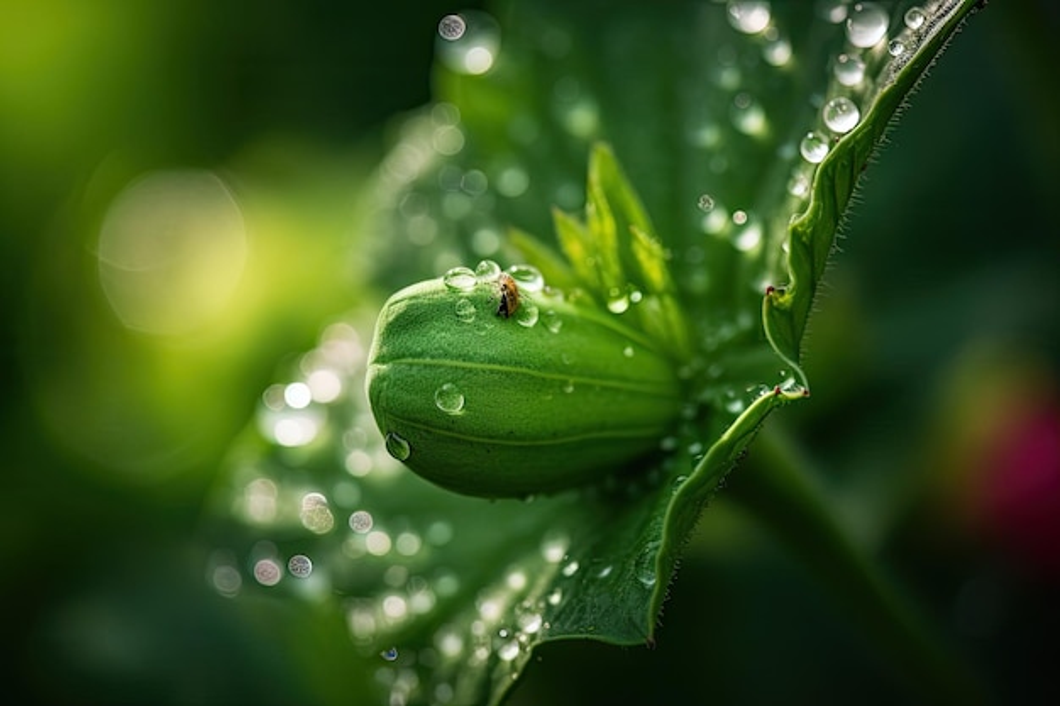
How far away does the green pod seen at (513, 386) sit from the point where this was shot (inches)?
6.9
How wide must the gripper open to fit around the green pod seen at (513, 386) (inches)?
0.8
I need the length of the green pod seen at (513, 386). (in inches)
1.1
